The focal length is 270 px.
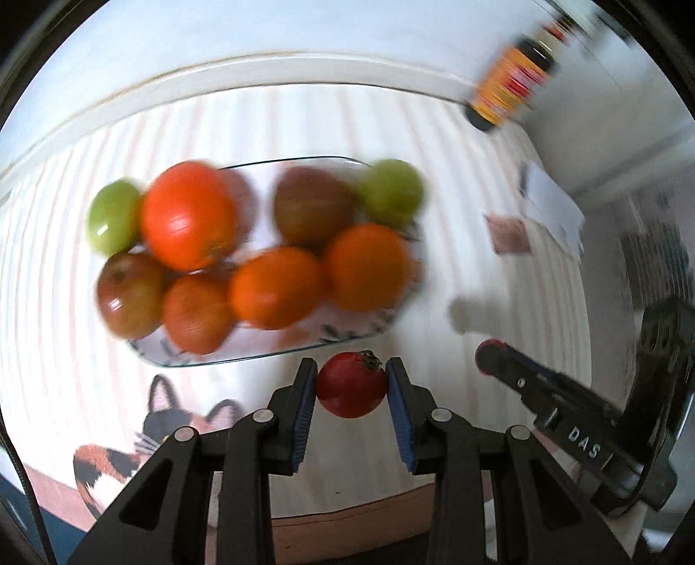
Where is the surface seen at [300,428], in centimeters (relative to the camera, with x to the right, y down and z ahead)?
(-1.6, 4.2, 7.6)

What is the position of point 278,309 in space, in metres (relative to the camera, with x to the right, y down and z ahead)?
(-0.042, 0.008, 0.155)

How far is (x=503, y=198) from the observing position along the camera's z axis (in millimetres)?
284

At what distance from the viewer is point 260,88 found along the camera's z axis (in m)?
0.238

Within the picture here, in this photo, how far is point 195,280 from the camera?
14.7 centimetres

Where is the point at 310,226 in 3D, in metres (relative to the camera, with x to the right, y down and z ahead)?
(-0.025, -0.044, 0.165)

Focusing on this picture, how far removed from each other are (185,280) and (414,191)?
0.162 m

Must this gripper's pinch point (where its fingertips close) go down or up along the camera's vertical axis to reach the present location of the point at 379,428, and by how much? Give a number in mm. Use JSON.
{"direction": "down", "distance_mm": 80}

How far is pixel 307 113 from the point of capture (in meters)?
0.244

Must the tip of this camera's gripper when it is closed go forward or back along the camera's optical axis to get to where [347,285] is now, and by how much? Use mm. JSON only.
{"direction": "forward", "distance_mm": 34}

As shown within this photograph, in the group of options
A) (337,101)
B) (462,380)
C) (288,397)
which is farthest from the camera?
(337,101)

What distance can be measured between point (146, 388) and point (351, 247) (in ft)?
0.687

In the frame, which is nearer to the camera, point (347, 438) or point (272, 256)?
point (272, 256)

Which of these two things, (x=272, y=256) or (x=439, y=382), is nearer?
(x=272, y=256)

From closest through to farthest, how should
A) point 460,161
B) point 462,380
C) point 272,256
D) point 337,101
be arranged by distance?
point 272,256
point 462,380
point 337,101
point 460,161

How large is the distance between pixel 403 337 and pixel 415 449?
0.534ft

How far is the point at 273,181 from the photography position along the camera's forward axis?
8.10 inches

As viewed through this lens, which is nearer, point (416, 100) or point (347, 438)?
point (347, 438)

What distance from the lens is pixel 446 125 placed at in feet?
0.937

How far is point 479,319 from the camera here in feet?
0.808

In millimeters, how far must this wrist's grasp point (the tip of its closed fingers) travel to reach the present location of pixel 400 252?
82

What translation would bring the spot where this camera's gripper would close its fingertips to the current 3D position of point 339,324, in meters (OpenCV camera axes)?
(-0.007, -0.013, 0.066)

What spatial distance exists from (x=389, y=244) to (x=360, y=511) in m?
0.238

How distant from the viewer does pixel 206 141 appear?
0.215 metres

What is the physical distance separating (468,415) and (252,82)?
44.5 centimetres

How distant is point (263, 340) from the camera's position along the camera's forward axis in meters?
0.184

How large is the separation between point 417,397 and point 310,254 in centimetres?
11.8
